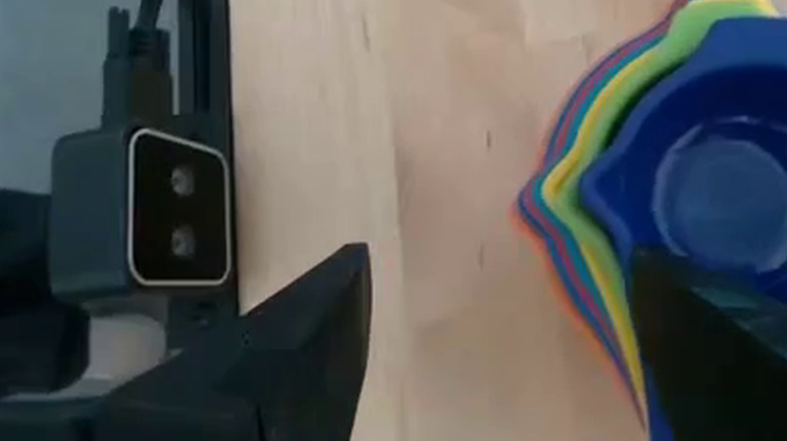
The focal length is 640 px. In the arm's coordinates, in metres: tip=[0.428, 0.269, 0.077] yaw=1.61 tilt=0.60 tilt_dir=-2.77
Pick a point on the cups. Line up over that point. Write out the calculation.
Cups: pixel (746, 184)
Where the gripper would land: (546, 276)
Error right in the image: about 0.046 m
Error up in the image: about 0.016 m
Image right, in the arm's axes = (cos(yaw), sin(yaw)) = (cos(1.61), sin(1.61)) = (-0.039, 0.999)
Image up, in the arm's axes = (-sin(yaw), cos(yaw)) = (-0.999, -0.039)
Move = error right * image right + error up * image up = 0.046 * (-0.039, 0.999) + 0.016 * (-0.999, -0.039) = (-0.018, 0.045) m
Goal = tip + move = (0.428, 0.269) + (-0.018, 0.045) = (0.410, 0.314) m
Length of the move = sqrt((-0.018)^2 + 0.045^2) = 0.048 m
Lined up before moving (within 0.02 m)? 0.048 >= 0.02, so no
